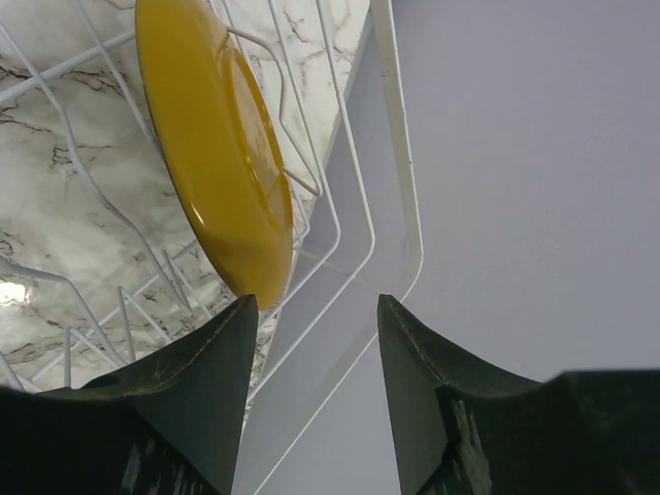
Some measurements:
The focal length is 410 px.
(1) Tell me the distance from the viewpoint to pixel (623, 231). In cm, please.
Solution: 26.3 centimeters
(2) Determine whether pixel (472, 360) is located at a distance greater than 20 centimeters from the camera.
Solution: No
(3) Tell which is farther away: pixel (11, 187) or pixel (626, 42).
Solution: Pixel (626, 42)
